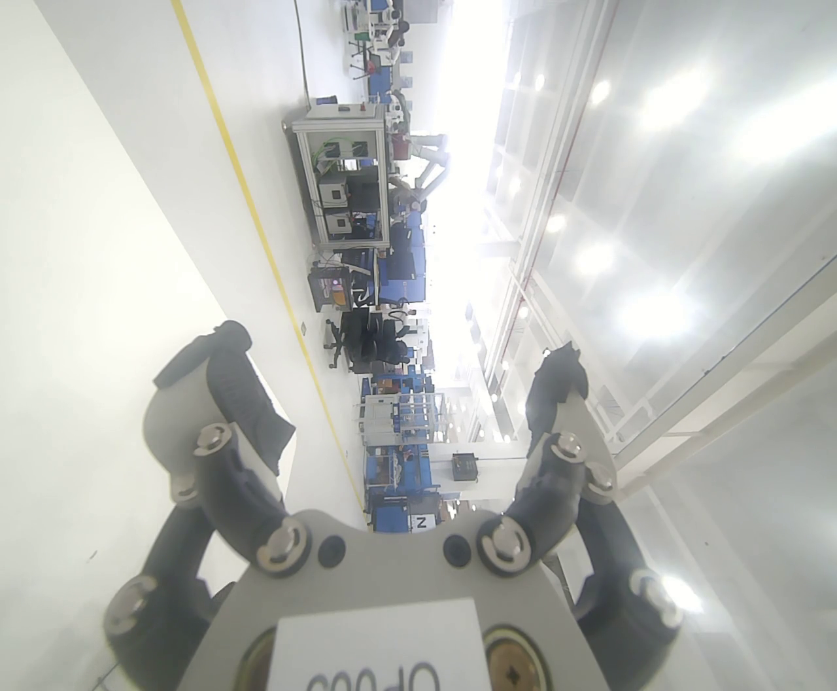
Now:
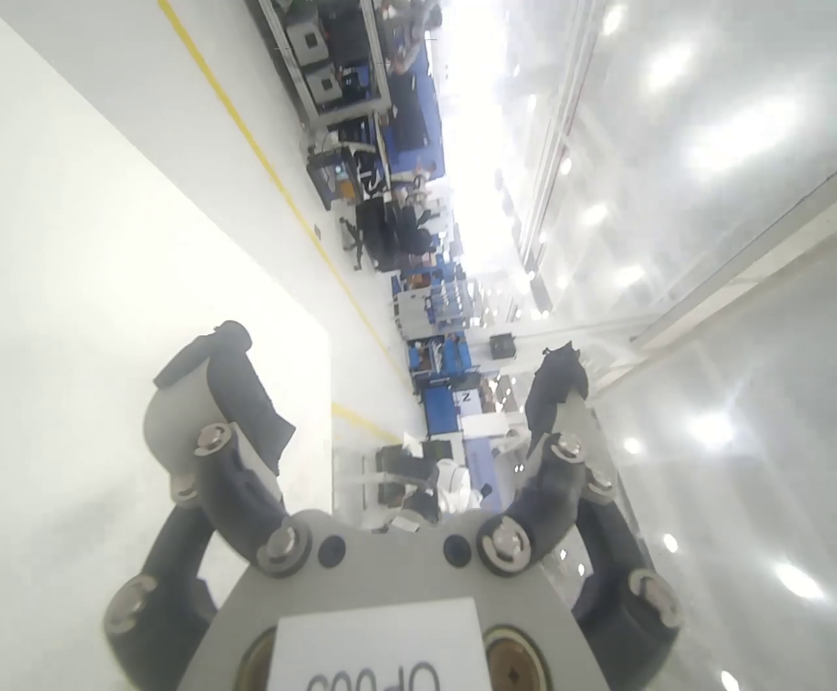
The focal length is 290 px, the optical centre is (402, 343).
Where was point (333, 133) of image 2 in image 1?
[337, 256]
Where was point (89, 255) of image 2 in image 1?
[124, 346]
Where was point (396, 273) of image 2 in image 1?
[368, 376]
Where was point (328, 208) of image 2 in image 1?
[318, 310]
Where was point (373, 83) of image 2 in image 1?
[378, 229]
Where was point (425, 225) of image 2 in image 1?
[402, 338]
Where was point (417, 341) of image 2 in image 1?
[378, 448]
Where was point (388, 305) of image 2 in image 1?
[355, 406]
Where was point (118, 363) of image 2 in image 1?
[102, 451]
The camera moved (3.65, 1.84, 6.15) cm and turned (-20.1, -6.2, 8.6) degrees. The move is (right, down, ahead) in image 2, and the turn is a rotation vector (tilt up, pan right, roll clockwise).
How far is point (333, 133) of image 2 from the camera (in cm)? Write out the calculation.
In image 1: (337, 256)
Lens distortion: small
With the camera's turn undone = (337, 256) rotated by (20.1, 6.2, -8.6) degrees = (338, 141)
Shift in y = 141 − 133 = 8 px, too small to triangulate
Depth by eye ≈ 297.8 cm
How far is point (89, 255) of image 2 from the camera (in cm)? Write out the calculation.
In image 1: (124, 346)
Lens distortion: small
With the camera's turn undone = (124, 346) rotated by (20.1, 6.2, -8.6) degrees = (167, 284)
Shift in x = 167 − 89 = 78 px
Pixels from centre = 167 − 402 = -235 px
Depth = (focal length × move right − pixels from centre × move ahead) / shift = (290 × 3.65 − (-235) × 6.15) / 78 = (1058.5 − (-1445.25)) / 78 = 2503.75 / 78 = 32.1 cm
